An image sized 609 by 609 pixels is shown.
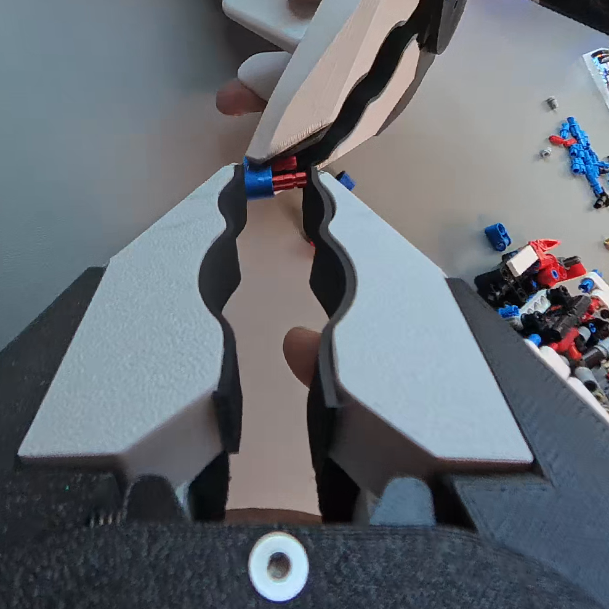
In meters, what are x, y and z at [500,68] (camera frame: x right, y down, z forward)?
(0.148, -0.182, 0.358)

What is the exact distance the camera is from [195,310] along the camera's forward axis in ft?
0.281

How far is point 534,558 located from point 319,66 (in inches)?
4.71

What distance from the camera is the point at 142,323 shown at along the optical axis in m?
0.083

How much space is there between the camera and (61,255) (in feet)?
0.501

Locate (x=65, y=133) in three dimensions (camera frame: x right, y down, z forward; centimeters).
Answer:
(-8.3, -6.0, 16.0)

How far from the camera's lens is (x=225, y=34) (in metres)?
0.212

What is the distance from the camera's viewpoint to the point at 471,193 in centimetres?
29.1

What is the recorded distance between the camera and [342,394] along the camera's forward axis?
0.075 meters

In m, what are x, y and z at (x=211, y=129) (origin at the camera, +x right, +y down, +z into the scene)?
(-0.039, -0.074, 0.195)

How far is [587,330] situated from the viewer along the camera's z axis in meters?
0.267

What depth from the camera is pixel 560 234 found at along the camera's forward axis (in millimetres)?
336

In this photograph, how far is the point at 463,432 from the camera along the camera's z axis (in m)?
0.072
